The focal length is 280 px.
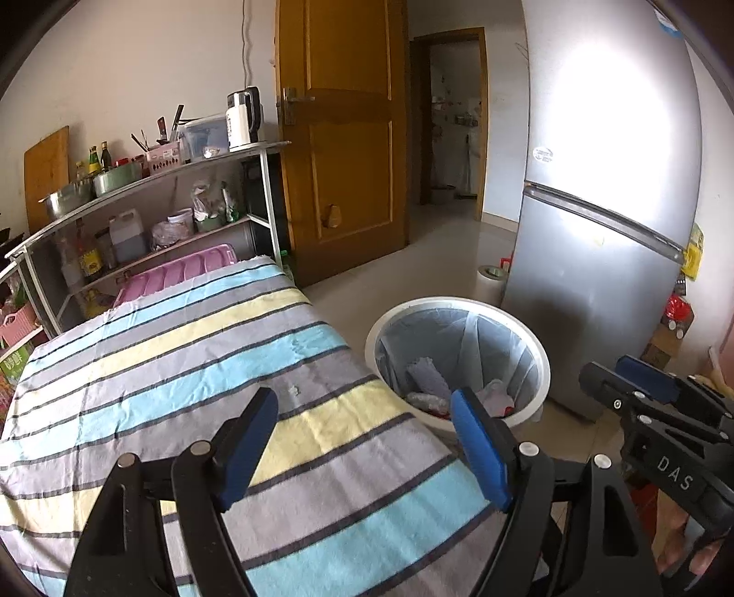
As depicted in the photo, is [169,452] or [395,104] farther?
[395,104]

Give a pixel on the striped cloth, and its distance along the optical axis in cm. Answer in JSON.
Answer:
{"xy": [183, 366], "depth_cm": 26.5}

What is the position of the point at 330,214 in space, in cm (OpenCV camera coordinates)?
(-16.1, -50.1, 132.5)

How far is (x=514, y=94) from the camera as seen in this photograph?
1.54m

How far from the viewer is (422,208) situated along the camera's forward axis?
271.1 cm

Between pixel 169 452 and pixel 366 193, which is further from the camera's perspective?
pixel 366 193

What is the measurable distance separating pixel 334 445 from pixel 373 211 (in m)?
1.46

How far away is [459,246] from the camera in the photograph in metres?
1.86

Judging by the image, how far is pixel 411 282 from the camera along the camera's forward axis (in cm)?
144.1

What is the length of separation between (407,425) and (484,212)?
263.0cm

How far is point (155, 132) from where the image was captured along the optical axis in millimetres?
743

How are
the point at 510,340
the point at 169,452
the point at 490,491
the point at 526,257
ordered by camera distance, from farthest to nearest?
the point at 526,257, the point at 510,340, the point at 169,452, the point at 490,491

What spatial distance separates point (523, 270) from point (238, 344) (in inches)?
28.80

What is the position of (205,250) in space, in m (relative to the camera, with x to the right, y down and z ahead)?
(-0.689, -0.289, 1.081)

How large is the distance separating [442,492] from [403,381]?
0.27 m

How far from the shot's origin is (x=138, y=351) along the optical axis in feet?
0.93

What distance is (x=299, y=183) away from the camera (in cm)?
114.4

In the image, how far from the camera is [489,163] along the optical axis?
2.08m
